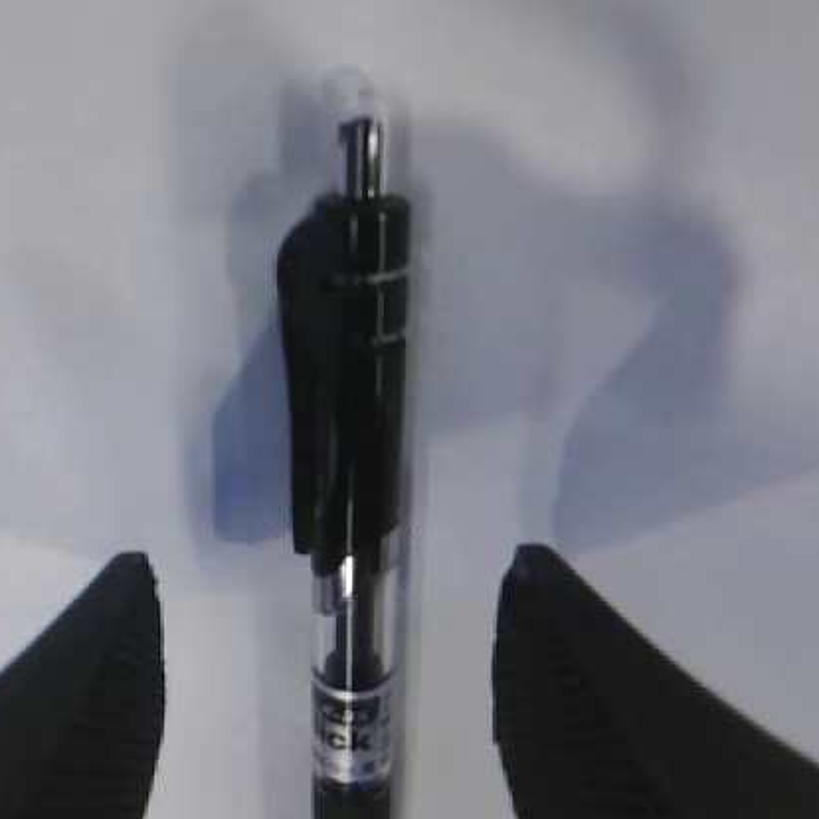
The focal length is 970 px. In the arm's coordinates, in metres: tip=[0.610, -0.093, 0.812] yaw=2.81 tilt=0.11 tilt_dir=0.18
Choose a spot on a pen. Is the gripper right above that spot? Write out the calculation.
Pen: at (353, 531)
Going straight down, the gripper lands at: (322, 556)
Error right in the picture ~ 0.004 m
Error up in the picture ~ 0.004 m
Picture right, in the arm's axes = (cos(yaw), sin(yaw)) = (cos(2.81), sin(2.81)) = (-0.946, 0.326)
Picture up, in the arm's axes = (-sin(yaw), cos(yaw)) = (-0.326, -0.946)
Move = error right * picture right + error up * picture up = 0.004 * (-0.946, 0.326) + 0.004 * (-0.326, -0.946) = (-0.005, -0.002) m
Target = tip + move = (0.610, -0.093) + (-0.005, -0.002) = (0.605, -0.095) m
Distance to move = sqrt((-0.005)**2 + (-0.002)**2) = 0.005 m
Lined up (within 0.02 m)? 0.005 < 0.02, so yes
